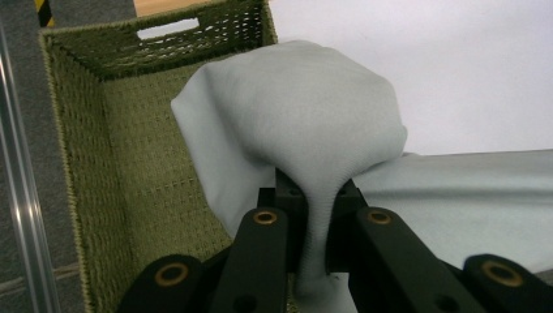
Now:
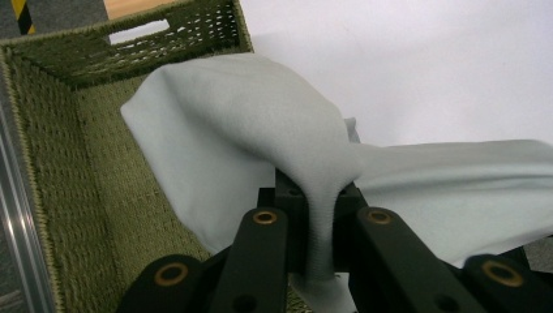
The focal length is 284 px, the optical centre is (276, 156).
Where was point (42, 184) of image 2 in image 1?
[73, 168]
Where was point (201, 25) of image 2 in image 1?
[228, 25]
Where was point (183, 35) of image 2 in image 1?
[210, 34]
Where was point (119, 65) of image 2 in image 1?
[146, 60]
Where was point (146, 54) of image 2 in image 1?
[174, 50]
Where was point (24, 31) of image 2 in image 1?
[43, 24]
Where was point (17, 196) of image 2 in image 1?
[26, 183]
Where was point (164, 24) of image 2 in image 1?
[195, 22]
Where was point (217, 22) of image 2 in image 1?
[243, 23]
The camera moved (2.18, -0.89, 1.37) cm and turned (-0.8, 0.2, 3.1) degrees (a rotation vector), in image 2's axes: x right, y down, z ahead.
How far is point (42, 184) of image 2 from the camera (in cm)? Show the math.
In image 1: (73, 168)
Lens distortion: small
Without the rotation = (73, 168) rotated by (0.8, -0.2, -3.1) degrees = (72, 175)
Parallax in x = 72 − 42 = 30 px
Pixels from centre = 72 − 276 = -204 px
Depth = (focal length × move right − pixels from centre × move ahead) ÷ parallax = (284 × 2.18 − (-204) × 1.37) ÷ 30 = (619.12 − (-279.48)) ÷ 30 = 898.6 ÷ 30 = 30.0 cm
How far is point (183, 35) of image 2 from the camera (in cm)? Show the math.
In image 1: (210, 34)
Lens distortion: small
Without the rotation = (210, 34) rotated by (0.8, -0.2, -3.1) degrees = (202, 33)
Parallax in x = 202 − 183 = 19 px
Pixels from centre = 202 − 276 = -74 px
Depth = (focal length × move right − pixels from centre × move ahead) ÷ parallax = (284 × 2.18 − (-74) × 1.37) ÷ 19 = (619.12 − (-101.38)) ÷ 19 = 720.5 ÷ 19 = 37.9 cm
